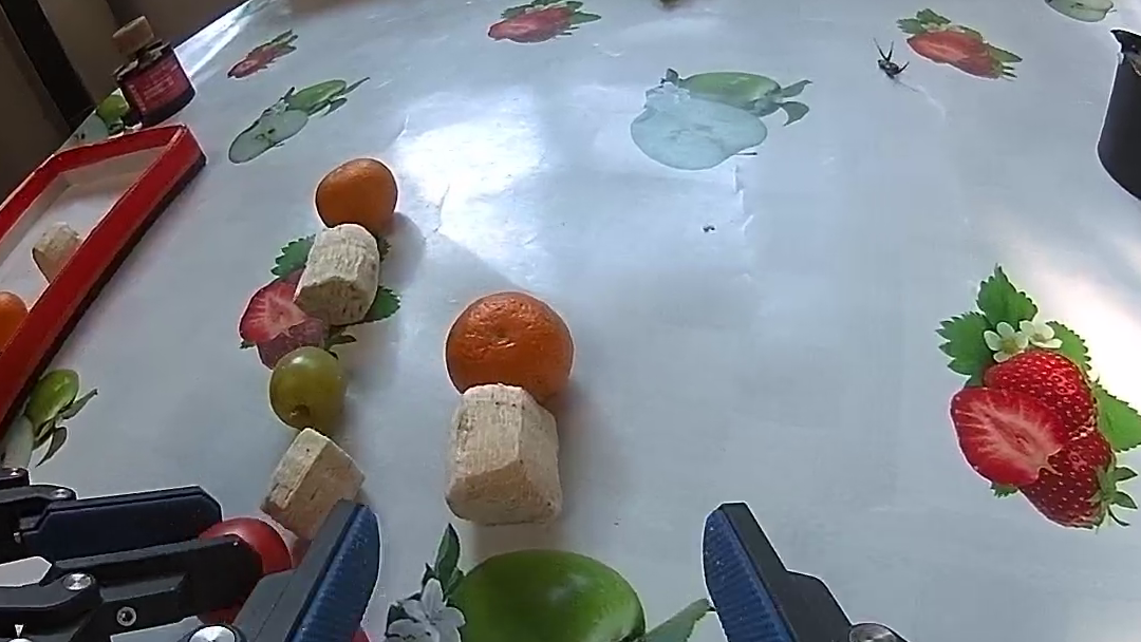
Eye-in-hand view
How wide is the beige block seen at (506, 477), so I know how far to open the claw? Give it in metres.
approximately 0.028 metres
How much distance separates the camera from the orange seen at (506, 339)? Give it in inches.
approximately 7.0 inches
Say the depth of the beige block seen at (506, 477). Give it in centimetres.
approximately 15.4 centimetres
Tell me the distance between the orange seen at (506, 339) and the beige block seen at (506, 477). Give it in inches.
approximately 1.6 inches
